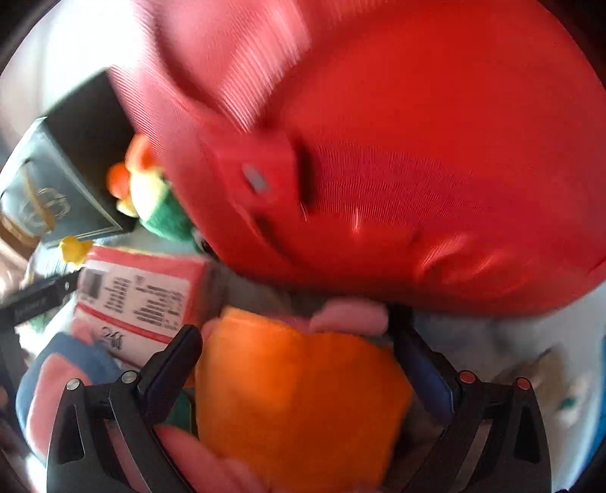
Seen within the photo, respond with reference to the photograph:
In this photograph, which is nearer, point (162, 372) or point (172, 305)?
point (162, 372)

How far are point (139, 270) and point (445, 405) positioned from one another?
17.6cm

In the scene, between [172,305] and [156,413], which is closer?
[156,413]

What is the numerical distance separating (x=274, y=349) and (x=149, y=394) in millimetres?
55

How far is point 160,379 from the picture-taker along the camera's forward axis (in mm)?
68

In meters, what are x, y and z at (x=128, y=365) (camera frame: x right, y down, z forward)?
(-0.109, 0.068, 0.109)

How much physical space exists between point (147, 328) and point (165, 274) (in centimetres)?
3.6

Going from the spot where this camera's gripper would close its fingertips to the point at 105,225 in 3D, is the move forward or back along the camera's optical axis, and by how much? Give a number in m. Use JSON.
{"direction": "forward", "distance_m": 0.058}

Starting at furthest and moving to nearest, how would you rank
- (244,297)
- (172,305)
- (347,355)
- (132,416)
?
(244,297)
(172,305)
(347,355)
(132,416)

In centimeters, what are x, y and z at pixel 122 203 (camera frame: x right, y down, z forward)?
(-17.6, -5.6, 18.0)

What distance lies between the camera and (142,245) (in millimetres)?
200

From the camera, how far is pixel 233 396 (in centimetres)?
8.8

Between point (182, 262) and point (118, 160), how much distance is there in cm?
17.1

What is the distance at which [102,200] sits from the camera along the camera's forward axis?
170mm

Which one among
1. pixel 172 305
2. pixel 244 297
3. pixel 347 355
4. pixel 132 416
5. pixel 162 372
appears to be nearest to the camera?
pixel 132 416

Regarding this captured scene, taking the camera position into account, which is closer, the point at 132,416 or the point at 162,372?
the point at 132,416

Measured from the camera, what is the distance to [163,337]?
11.7cm

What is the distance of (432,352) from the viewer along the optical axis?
7.9 centimetres

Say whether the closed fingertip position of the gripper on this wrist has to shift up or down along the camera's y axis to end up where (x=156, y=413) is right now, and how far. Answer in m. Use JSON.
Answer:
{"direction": "down", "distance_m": 0.020}

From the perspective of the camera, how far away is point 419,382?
7.7 centimetres

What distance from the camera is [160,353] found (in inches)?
3.15

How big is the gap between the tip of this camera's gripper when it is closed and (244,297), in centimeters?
5.4

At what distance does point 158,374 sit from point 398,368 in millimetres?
106

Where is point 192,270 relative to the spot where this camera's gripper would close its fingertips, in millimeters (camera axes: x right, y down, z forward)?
(-65, -30, 2)

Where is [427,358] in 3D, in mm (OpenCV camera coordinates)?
(51, 40, 77)

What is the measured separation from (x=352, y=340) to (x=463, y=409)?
5.7cm

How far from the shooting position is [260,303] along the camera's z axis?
0.161 meters
